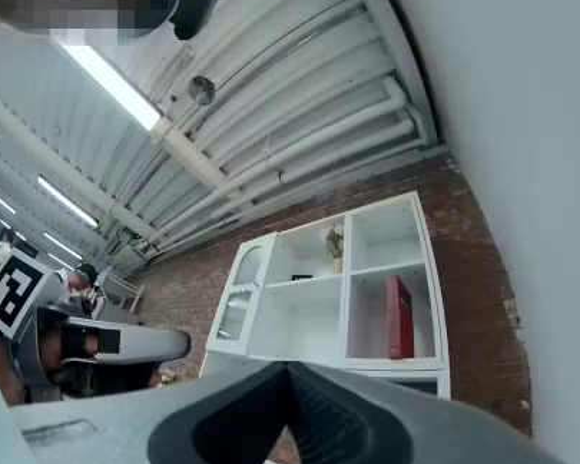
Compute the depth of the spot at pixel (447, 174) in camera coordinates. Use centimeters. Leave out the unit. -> 113.1
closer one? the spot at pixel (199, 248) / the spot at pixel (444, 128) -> spot at pixel (444, 128)
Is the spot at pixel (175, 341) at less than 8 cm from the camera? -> No
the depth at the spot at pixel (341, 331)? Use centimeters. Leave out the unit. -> 64.8
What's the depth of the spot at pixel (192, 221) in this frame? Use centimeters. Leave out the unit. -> 244.6
